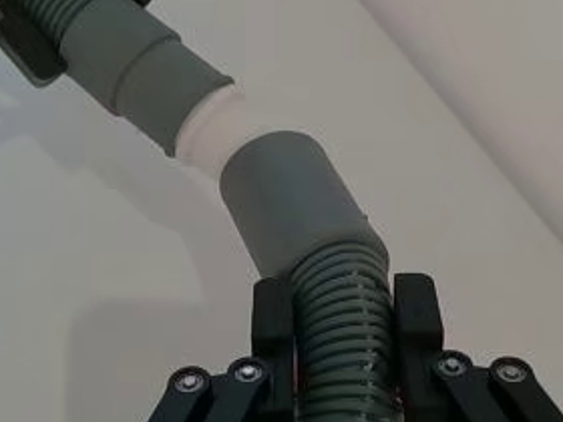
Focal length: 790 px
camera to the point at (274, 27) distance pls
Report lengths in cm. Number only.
37.5

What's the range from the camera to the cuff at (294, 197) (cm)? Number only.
17.1

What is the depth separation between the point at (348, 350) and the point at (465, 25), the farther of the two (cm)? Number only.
26.9

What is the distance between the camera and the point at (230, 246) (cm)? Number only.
28.7

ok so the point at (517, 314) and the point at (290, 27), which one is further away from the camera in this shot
point at (290, 27)

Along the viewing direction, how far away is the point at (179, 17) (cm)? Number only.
35.5

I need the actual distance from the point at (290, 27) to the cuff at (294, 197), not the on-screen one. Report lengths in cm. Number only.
22.6

